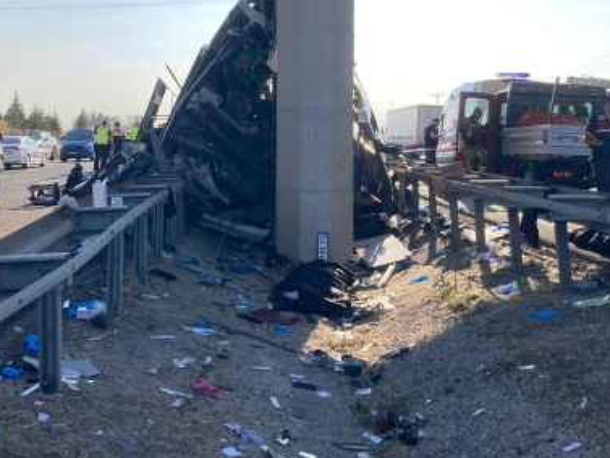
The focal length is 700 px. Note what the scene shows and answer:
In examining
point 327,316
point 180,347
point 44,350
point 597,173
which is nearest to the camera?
point 44,350

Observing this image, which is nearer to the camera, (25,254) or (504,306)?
(25,254)

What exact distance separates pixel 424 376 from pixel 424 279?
10.7 feet

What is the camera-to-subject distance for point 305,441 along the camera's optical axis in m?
4.98

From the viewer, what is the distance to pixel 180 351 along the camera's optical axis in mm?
5841

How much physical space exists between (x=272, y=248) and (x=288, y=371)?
4385 mm

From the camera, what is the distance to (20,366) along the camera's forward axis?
464 cm

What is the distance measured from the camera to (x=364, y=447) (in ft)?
16.4

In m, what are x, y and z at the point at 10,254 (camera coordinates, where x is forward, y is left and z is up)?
(4.81, 1.99, -0.17)

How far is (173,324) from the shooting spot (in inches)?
257

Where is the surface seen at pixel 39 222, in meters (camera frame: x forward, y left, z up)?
(5.54, 2.08, 0.06)

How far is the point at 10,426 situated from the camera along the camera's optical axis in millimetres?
3809

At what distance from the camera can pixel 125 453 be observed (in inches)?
153

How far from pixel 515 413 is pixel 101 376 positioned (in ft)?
9.26

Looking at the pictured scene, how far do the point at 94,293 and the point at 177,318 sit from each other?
0.79m

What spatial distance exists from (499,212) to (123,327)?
8597 mm

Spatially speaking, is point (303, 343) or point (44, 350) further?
point (303, 343)

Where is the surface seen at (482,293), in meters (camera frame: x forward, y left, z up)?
(7.66, -1.94, -0.70)

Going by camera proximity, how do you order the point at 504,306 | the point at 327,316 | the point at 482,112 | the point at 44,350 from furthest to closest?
the point at 482,112 > the point at 327,316 > the point at 504,306 > the point at 44,350

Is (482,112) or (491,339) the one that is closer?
(491,339)

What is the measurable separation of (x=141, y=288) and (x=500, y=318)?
139 inches

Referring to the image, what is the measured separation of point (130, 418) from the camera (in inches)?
170

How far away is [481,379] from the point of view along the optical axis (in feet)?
18.5
